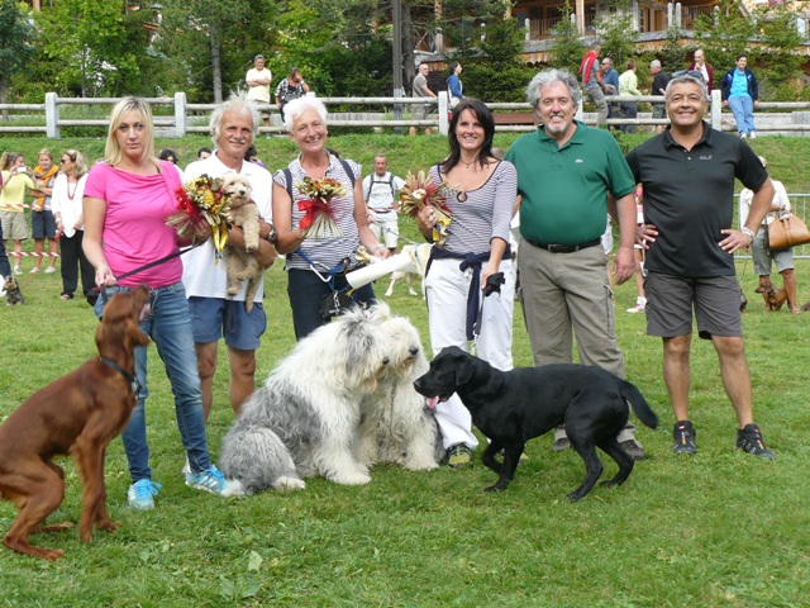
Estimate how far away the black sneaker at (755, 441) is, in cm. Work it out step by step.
Edge pixels: (738, 429), (773, 458)
True size parallel to the image plane ≈ 21.4 cm
Apparent size = √((773 − 738)² + (458 − 429)²) = 45 px
Focal length ≈ 1380 px
Distance from the camera = focal length × true size ÷ apparent size = 1380 × 21.4 ÷ 45 = 656.3 cm
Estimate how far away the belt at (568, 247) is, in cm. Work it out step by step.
Edge pixels: (530, 244), (601, 242)
True size parallel to the image plane ≈ 33.6 cm
Apparent size = √((601 − 530)² + (244 − 242)²) = 71 px
Distance from the camera = focal length × true size ÷ apparent size = 1380 × 33.6 ÷ 71 = 653.1 cm
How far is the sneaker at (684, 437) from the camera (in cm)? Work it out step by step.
Edge pixels: (684, 420), (684, 454)
True size parallel to the image plane ≈ 16.4 cm
Apparent size = 454 − 420 = 34 px
Distance from the camera = focal length × true size ÷ apparent size = 1380 × 16.4 ÷ 34 = 665.6 cm
